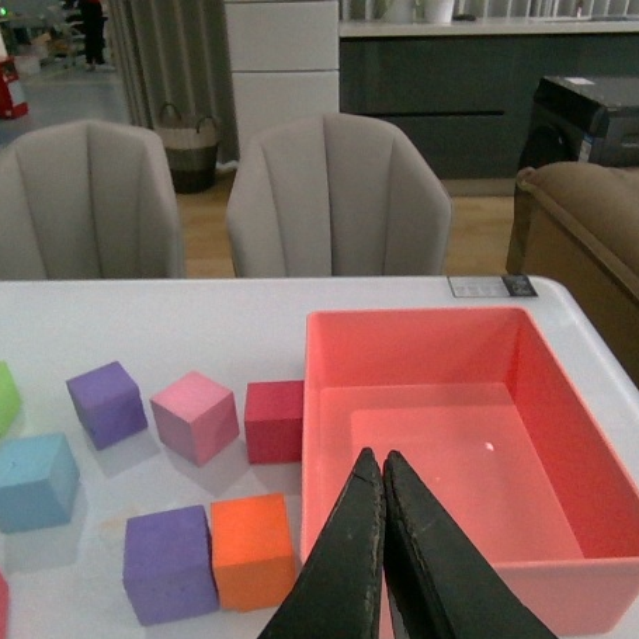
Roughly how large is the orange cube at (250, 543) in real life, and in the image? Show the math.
True size ≈ 8.5 cm
Endpoints: (244, 497), (260, 607)
Size in pixels = √((260 - 244)² + (607 - 497)²) = 111 px
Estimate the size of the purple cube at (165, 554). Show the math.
True size ≈ 8.2 cm
Endpoints: (158, 512), (177, 619)
Size in pixels = √((177 - 158)² + (619 - 512)²) = 109 px
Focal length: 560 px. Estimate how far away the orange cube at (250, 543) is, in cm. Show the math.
Distance = focal length · true size / size in pixels = 560 · 8.5 / 111 = 42.9 cm
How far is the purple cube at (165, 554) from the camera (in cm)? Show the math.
Distance = focal length · true size / size in pixels = 560 · 8.2 / 109 = 42.1 cm
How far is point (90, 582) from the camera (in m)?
0.466
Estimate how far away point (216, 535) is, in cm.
42.7
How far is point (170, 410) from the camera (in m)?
0.557
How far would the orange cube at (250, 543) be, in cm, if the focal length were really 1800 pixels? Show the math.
Distance = focal length · true size / size in pixels = 1800 · 8.5 / 111 = 137.8 cm
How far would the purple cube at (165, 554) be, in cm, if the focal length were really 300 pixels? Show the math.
Distance = focal length · true size / size in pixels = 300 · 8.2 / 109 = 22.6 cm
